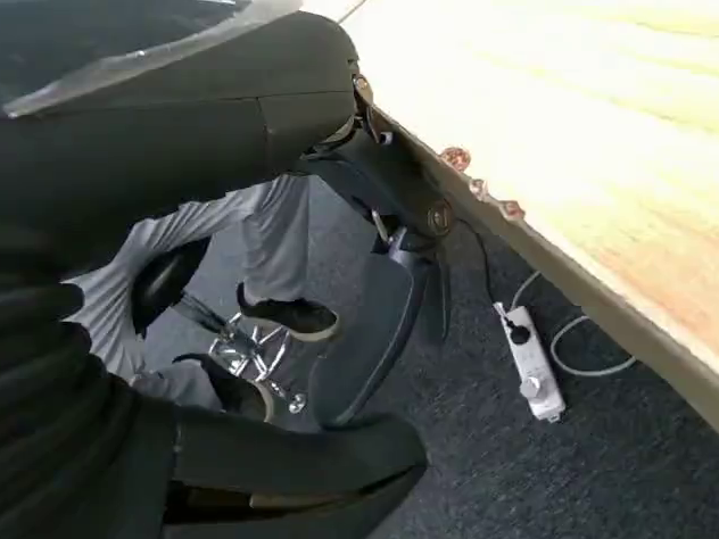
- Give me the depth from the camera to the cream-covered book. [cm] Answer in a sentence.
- I can't see the cream-covered book here.
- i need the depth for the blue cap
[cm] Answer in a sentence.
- This photo doesn't show any blue cap.
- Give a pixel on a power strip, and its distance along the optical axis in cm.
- column 529, row 361, 86.9 centimeters
